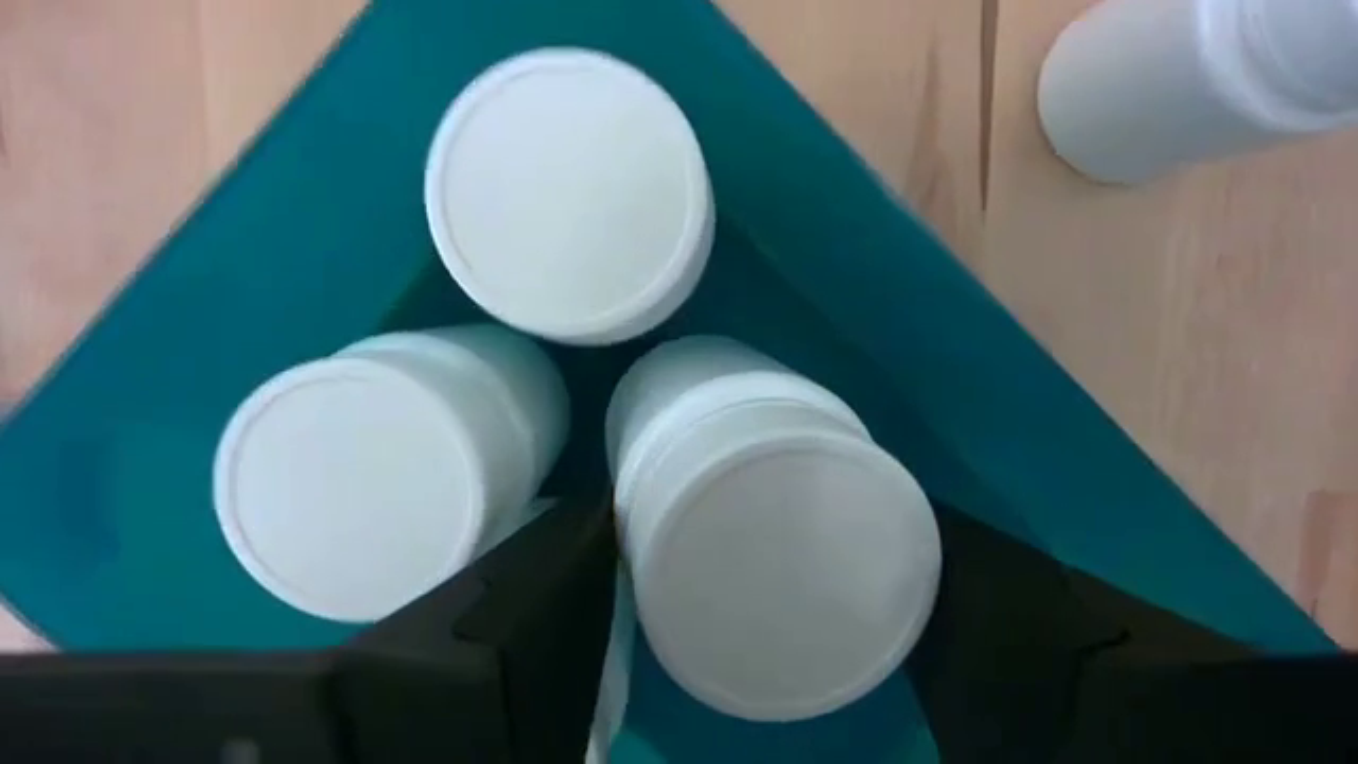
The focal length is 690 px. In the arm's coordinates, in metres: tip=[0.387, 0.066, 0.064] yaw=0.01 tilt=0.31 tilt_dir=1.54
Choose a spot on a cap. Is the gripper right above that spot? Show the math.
Cap: pixel (635, 557)
Going straight down, the gripper lands at: (748, 508)
Gap right in the image ≈ -0.016 m
Gap up in the image ≈ 0.001 m
Image right, in the arm's axes = (cos(yaw), sin(yaw)) = (cos(0.01), sin(0.01)) = (1.000, 0.010)
Image up, in the arm's axes = (-sin(yaw), cos(yaw)) = (-0.010, 1.000)
Move = gap right * image right + gap up * image up = -0.016 * (1.000, 0.010) + 0.001 * (-0.010, 1.000) = (-0.016, 0.001) m
Goal = tip + move = (0.387, 0.066) + (-0.016, 0.001) = (0.371, 0.067) m
Distance to move = sqrt((-0.016)^2 + 0.001^2) = 0.016 m
Lined up (within 0.02 m)? 0.016 < 0.02, so yes
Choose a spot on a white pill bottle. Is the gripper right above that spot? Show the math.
White pill bottle: pixel (775, 546)
Going straight down, the gripper lands at: (748, 508)
Gap right in the image ≈ 0.000 m
Gap up in the image ≈ 0.002 m
Image right, in the arm's axes = (cos(yaw), sin(yaw)) = (cos(0.01), sin(0.01)) = (1.000, 0.010)
Image up, in the arm's axes = (-sin(yaw), cos(yaw)) = (-0.010, 1.000)
Move = gap right * image right + gap up * image up = 0.000 * (1.000, 0.010) + 0.002 * (-0.010, 1.000) = (0.000, 0.002) m
Goal = tip + move = (0.387, 0.066) + (0.000, 0.002) = (0.387, 0.068) m
Distance to move = sqrt(0.000^2 + 0.002^2) = 0.002 m
Lined up (within 0.02 m)? 0.002 < 0.02, so yes
